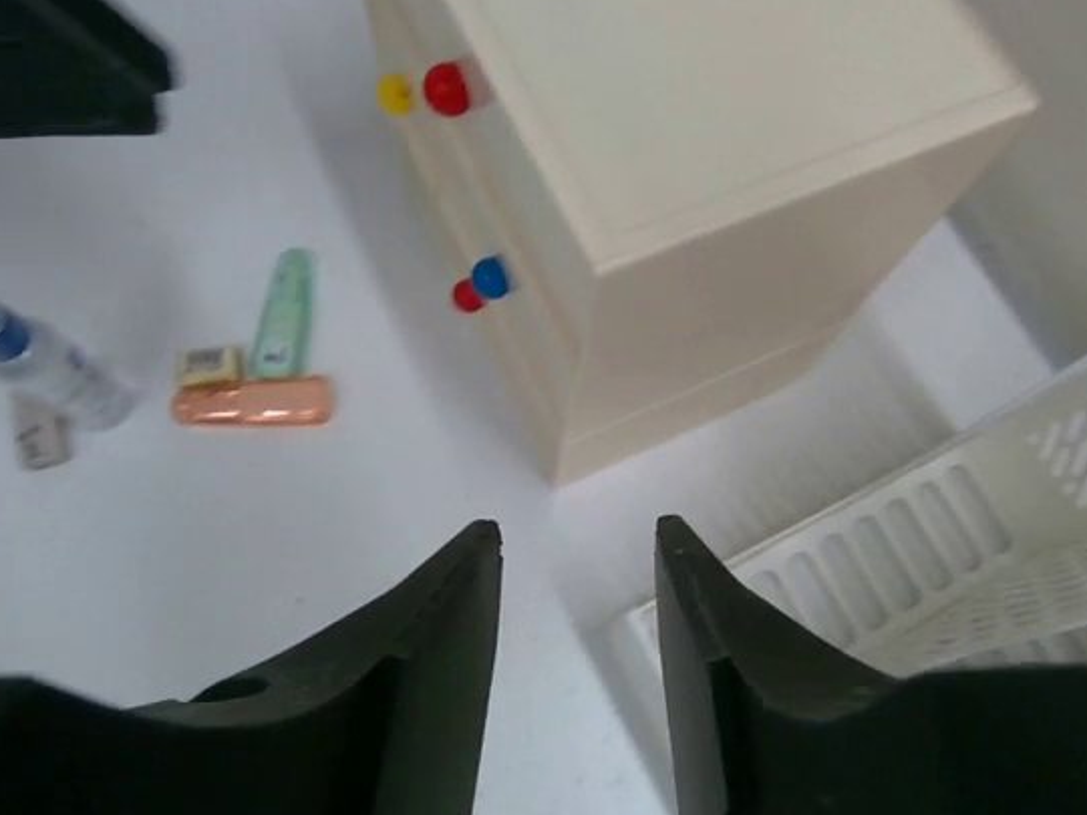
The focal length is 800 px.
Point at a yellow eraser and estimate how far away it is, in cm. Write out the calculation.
Position in the image: (206, 367)
Edges: (178, 370), (242, 362)
Size in the image = √((242 - 178)² + (370 - 362)²) = 64 px
Real size ≈ 3.5 cm
Depth = focal length · real size / size in the image = 800 · 3.5 / 64 = 43.8 cm
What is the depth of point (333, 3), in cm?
55.0
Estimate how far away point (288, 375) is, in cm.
44.7
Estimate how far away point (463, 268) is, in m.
0.44
